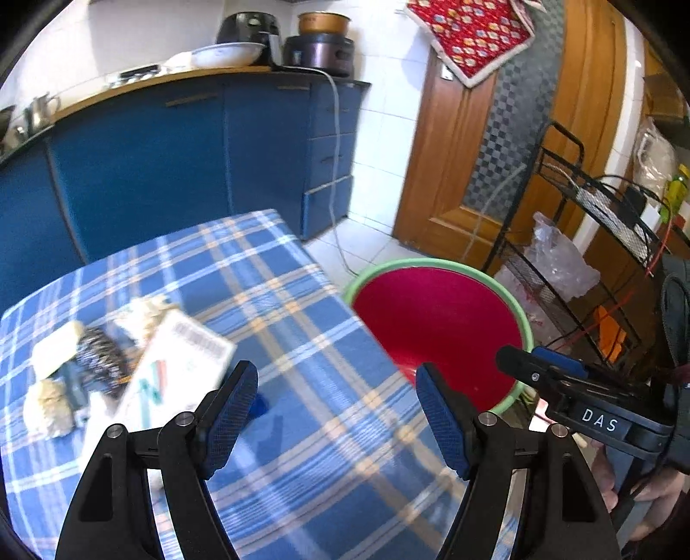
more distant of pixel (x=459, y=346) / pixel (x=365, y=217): pixel (x=365, y=217)
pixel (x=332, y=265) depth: 120.0 cm
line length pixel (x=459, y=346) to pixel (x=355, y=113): 114.6 cm
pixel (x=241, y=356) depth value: 21.2 cm
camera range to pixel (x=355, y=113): 104.9 cm
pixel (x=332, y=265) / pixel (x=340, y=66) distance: 90.1 cm
